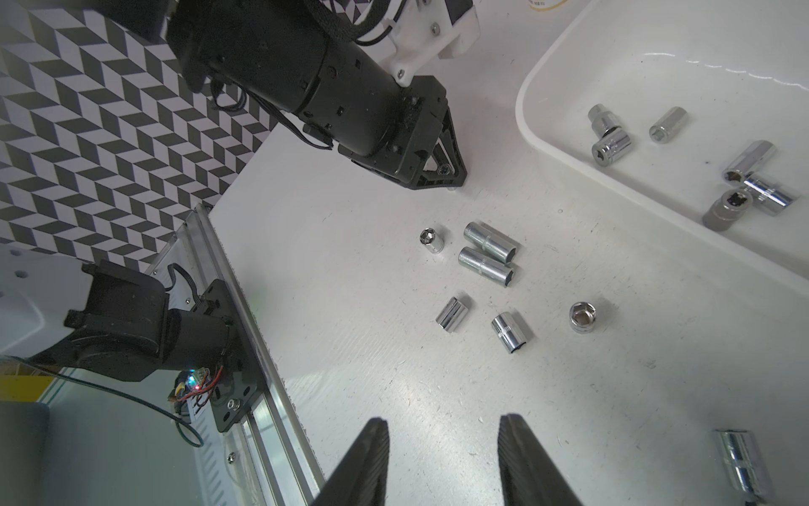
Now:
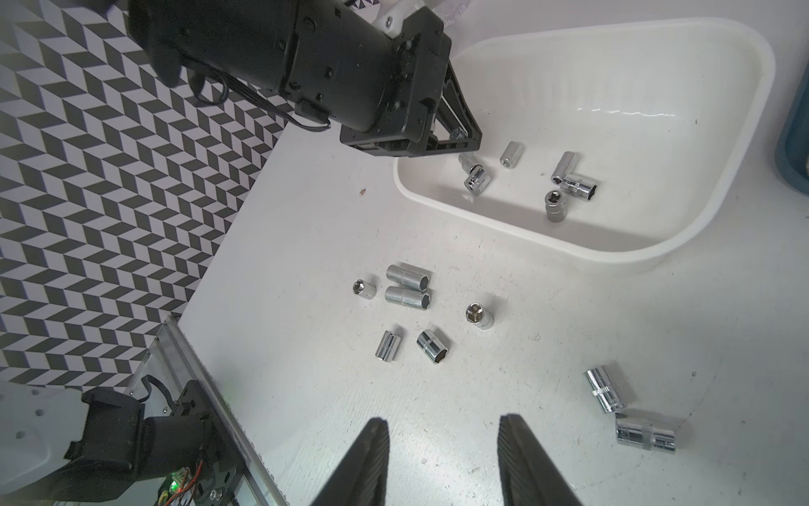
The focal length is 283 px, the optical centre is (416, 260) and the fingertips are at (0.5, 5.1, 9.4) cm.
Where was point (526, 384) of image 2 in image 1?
[624, 414]
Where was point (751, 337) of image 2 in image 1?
out of view
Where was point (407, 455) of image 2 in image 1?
[452, 440]
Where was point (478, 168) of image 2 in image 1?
[620, 131]
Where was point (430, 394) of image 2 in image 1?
[494, 384]
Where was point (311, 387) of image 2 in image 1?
[348, 329]
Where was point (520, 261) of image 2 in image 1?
[646, 265]
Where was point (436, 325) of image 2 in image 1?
[515, 309]
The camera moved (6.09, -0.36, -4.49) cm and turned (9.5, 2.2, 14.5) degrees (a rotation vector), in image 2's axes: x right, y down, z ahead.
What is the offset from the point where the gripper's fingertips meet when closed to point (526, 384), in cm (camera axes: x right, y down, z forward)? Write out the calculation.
Match in image 1: (624, 414)
Lens distortion: small
Corrected for the turn = (624, 414) rotated by (-9.5, -2.2, -14.5) degrees = (666, 412)
Parallax in x = 666 - 526 = 140 px
Pixels from centre = 666 - 416 = 250 px
Depth = (focal length * move right - pixels from centre * move ahead) / parallax = (283 * 6.09 - 250 * (-4.49)) / 140 = (1723.47 - (-1122.5)) / 140 = 2845.97 / 140 = 20.3 cm
Right of the camera ≈ 7.9 cm
Down from the camera ≈ 8.2 cm
Offset = (right, down, depth) - fingertips = (7.9, 8.2, 20.3) - (0.5, 5.1, 9.4) = (7.4, 3.1, 10.9) cm
Between the fingers? no
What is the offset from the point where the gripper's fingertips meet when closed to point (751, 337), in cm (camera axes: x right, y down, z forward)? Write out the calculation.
Match in image 1: out of view, so can't triangulate
Depth ≈ 16.3 cm
Right of the camera ≈ 19.4 cm
Down from the camera ≈ 4.1 cm
Offset = (right, down, depth) - fingertips = (19.4, 4.1, 16.3) - (0.5, 5.1, 9.4) = (18.9, -1.0, 6.9) cm
Between the fingers? no
